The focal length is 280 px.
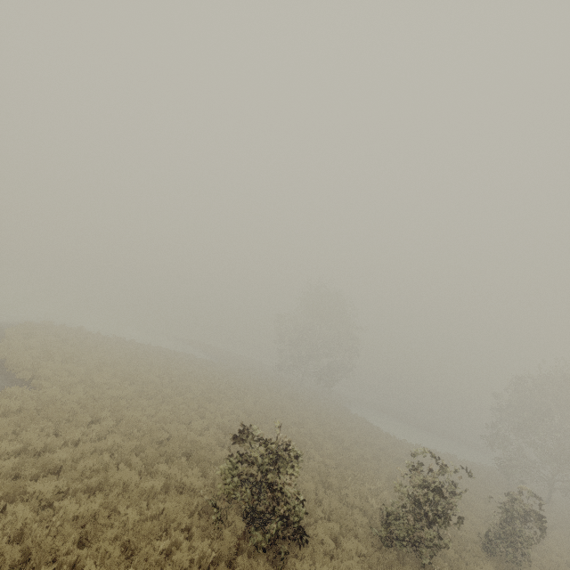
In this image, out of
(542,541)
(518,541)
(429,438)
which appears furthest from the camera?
(429,438)

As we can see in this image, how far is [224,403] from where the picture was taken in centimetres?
2062

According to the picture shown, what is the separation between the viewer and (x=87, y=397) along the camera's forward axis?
13414 millimetres

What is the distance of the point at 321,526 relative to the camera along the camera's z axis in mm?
9656

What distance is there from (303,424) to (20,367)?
18202mm

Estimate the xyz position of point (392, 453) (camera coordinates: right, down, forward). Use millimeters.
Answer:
(9085, 14287, 24125)

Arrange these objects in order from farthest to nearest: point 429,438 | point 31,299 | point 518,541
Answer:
point 429,438 → point 31,299 → point 518,541

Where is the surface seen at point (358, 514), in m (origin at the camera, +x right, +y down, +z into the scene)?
(3.12, 9.75, 12.12)

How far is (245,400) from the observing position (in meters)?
23.8

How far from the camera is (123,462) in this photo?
32.5ft

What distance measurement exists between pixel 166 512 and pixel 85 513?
2.03 metres

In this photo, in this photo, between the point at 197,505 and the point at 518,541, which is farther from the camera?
the point at 518,541

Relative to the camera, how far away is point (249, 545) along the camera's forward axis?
779 centimetres

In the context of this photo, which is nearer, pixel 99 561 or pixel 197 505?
pixel 99 561

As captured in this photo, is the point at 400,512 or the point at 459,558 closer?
the point at 400,512

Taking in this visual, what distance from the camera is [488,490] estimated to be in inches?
1005

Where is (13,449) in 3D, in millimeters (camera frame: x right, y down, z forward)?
(-7880, 4775, 8281)

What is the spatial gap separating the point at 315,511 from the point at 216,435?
5.86m

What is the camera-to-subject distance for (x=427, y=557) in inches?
397

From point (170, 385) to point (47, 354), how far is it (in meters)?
7.23

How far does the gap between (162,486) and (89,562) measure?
400 cm

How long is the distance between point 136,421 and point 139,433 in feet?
3.65
